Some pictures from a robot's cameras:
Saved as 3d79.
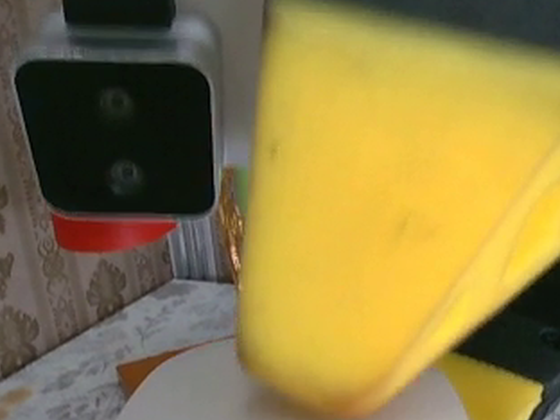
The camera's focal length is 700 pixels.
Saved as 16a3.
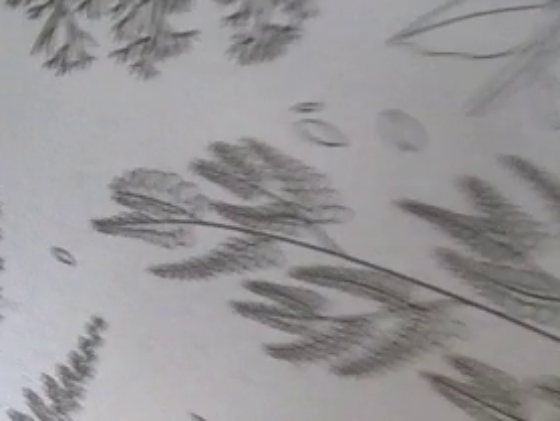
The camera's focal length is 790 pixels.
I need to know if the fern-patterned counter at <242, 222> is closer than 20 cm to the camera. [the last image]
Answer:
yes
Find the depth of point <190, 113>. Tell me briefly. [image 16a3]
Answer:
Point <190, 113> is at a depth of 10.5 cm.
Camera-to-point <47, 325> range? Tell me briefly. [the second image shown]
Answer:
Seen from the camera, point <47, 325> lies at a depth of 11.1 cm.
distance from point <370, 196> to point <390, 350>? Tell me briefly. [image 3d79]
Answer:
A string stretched from point <370, 196> to point <390, 350> would measure 1.4 cm.
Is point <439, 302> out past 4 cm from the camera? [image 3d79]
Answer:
yes
